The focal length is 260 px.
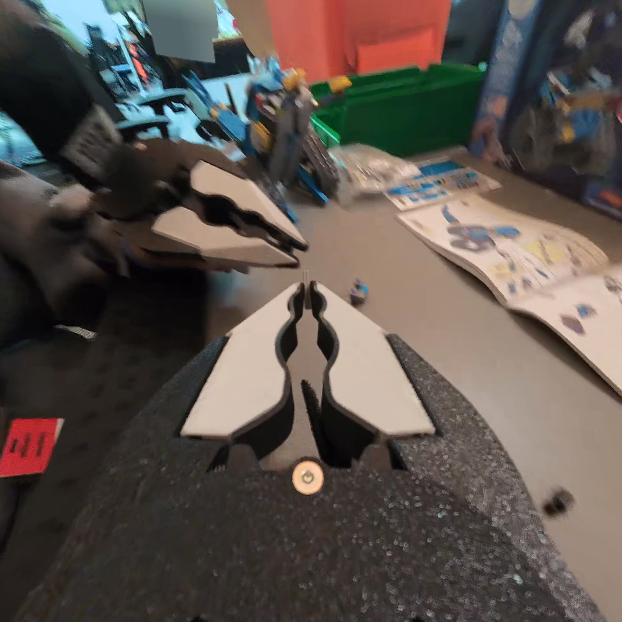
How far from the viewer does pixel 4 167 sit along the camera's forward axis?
28.6cm

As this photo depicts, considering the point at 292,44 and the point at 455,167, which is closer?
the point at 455,167

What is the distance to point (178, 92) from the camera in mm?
1175

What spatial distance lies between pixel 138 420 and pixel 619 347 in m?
0.309

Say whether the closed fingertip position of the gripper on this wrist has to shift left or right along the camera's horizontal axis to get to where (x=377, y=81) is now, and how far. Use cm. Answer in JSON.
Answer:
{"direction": "right", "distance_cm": 14.5}

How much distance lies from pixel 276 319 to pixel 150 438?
2.13 inches

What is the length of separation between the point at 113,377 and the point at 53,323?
23.3 centimetres

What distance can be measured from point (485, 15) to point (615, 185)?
933 mm

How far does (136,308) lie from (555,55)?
0.562 meters

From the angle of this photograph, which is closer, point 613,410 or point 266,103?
point 613,410

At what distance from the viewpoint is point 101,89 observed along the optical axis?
1125mm

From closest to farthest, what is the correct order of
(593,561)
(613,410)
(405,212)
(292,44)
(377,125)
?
(593,561) → (613,410) → (405,212) → (377,125) → (292,44)

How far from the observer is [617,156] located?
0.294m

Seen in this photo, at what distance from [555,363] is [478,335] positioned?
5.5cm

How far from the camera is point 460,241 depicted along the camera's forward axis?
0.993 feet

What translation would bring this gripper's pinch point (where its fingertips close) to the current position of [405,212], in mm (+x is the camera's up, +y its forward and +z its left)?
(126, 220, -136)

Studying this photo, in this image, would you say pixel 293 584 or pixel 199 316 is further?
pixel 199 316

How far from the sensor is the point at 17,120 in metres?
0.133

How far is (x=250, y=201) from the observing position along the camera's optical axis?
0.583 feet

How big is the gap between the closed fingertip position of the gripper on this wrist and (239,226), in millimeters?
96

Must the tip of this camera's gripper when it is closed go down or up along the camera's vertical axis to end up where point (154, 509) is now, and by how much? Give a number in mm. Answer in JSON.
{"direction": "down", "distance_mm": 51}

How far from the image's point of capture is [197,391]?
0.243ft

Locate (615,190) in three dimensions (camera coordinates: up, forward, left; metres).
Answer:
(0.141, 0.306, -0.357)

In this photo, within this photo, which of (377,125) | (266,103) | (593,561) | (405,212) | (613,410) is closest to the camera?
(593,561)

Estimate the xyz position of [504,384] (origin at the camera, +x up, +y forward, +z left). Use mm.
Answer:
(-56, 200, -149)

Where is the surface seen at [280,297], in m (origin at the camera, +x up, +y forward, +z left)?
(0.006, 0.118, 0.014)

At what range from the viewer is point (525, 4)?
32.6 cm
